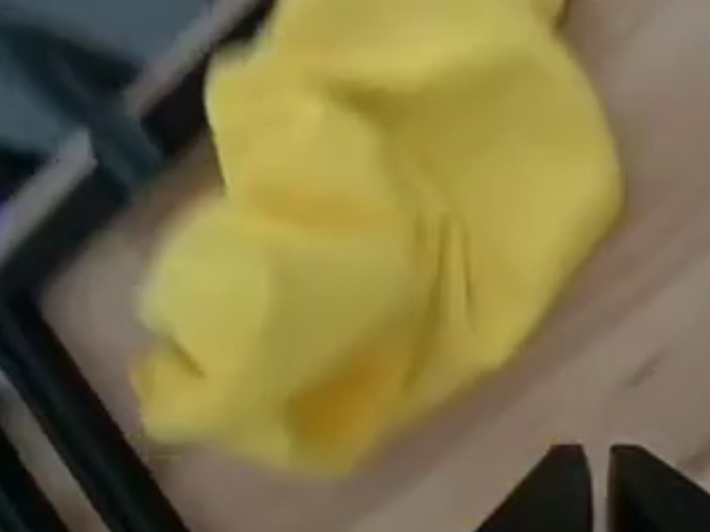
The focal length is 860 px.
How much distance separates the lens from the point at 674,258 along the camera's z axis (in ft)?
1.067

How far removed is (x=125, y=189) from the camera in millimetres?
411

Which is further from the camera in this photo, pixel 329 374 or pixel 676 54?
pixel 676 54

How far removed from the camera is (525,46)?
32.6 cm

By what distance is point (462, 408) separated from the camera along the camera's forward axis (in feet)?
1.178

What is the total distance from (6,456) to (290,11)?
0.256 m

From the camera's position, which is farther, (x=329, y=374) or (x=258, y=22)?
(x=258, y=22)

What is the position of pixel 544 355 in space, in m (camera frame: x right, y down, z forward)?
(0.078, 0.037, 0.345)

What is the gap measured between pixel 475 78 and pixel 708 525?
27.9cm

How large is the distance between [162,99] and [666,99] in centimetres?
21.6

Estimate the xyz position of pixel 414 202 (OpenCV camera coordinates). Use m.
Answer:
(0.025, -0.025, 0.351)

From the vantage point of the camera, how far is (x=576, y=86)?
32.8 centimetres

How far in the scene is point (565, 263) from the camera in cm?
33.5

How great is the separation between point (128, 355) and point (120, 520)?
0.076 meters

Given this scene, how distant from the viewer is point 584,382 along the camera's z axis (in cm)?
33.7

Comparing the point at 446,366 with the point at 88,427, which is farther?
the point at 88,427

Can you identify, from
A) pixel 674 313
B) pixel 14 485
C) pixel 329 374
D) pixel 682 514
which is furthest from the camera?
pixel 14 485

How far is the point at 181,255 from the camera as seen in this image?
333mm

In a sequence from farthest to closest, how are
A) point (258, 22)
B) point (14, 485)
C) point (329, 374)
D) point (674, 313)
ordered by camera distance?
1. point (14, 485)
2. point (258, 22)
3. point (674, 313)
4. point (329, 374)

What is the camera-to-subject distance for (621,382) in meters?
0.331

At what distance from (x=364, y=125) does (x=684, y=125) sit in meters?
0.126

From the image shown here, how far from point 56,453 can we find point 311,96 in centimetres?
21.2

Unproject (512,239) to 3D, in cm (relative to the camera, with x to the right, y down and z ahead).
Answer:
(6.4, -1.1, 34.5)
